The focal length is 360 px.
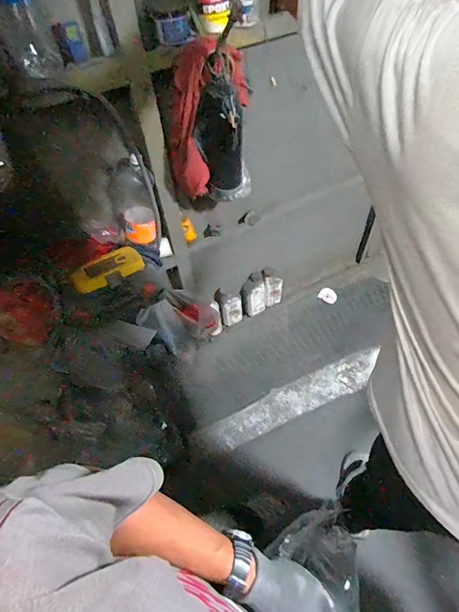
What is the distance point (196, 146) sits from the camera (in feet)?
2.770

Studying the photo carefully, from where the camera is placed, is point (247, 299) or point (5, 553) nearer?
point (5, 553)

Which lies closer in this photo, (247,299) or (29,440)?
(29,440)

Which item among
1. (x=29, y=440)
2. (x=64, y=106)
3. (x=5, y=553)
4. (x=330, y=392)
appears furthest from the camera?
(x=330, y=392)

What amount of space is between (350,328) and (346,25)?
1292mm

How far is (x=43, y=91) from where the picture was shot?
69.5 cm

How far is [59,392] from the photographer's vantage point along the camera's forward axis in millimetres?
1093

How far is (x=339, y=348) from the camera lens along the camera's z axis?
1507 mm

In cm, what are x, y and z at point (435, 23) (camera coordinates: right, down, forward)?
(18.6, -25.5, 32.5)

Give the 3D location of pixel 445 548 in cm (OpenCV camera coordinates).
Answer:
(59.1, 66.3, 98.1)

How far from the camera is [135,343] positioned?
1199mm

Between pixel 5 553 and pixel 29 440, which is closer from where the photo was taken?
pixel 5 553

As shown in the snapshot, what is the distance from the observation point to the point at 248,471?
1.282m

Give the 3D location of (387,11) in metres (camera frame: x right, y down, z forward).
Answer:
(0.158, -0.294, 0.358)

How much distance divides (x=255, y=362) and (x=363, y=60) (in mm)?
1204

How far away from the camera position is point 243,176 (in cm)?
97.0

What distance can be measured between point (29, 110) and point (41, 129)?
41 mm

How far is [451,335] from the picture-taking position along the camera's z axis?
417 mm

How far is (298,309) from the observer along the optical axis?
1.567 meters

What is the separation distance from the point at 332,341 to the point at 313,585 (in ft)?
3.783

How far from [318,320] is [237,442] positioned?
621 millimetres

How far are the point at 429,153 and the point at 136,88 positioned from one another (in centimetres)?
68.0

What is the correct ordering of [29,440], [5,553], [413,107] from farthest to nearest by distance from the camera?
1. [29,440]
2. [413,107]
3. [5,553]
